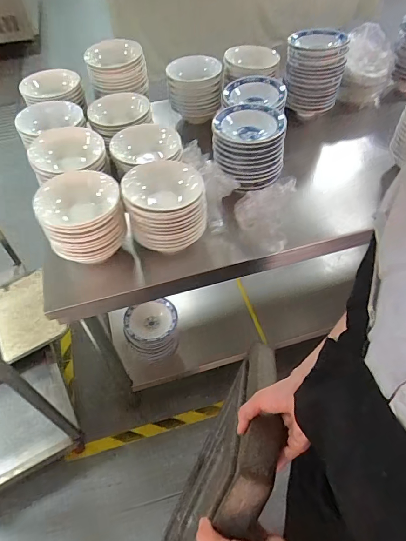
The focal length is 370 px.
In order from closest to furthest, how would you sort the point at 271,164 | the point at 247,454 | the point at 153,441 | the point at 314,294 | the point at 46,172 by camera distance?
the point at 247,454, the point at 46,172, the point at 271,164, the point at 153,441, the point at 314,294

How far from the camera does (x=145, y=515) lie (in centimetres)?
126.8

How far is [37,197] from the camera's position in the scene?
0.76 m

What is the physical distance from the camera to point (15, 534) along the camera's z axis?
1.28m

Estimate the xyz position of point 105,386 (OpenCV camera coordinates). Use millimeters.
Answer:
(-391, 468, 1484)

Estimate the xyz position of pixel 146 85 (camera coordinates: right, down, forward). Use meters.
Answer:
(-0.177, -0.585, 1.163)

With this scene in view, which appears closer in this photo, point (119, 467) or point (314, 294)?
point (119, 467)

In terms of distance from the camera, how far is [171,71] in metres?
1.14

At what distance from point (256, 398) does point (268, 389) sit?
20 millimetres

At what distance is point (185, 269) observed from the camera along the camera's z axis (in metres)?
0.86

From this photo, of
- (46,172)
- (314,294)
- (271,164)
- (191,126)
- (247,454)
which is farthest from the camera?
(314,294)

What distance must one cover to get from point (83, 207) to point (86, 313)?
9.23 inches

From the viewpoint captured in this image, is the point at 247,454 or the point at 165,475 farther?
the point at 165,475

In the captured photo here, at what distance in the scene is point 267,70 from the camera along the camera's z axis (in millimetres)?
1125

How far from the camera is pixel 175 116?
1.18m

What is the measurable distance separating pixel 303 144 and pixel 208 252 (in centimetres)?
66.5

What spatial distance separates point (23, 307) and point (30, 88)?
2.797 feet

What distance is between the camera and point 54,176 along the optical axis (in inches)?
31.89

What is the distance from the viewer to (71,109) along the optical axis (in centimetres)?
104.8

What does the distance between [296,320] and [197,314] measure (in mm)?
418

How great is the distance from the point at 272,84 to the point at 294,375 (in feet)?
3.07

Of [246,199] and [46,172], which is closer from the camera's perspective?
[46,172]

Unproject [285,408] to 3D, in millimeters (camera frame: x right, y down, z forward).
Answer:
(107, 180, 480)
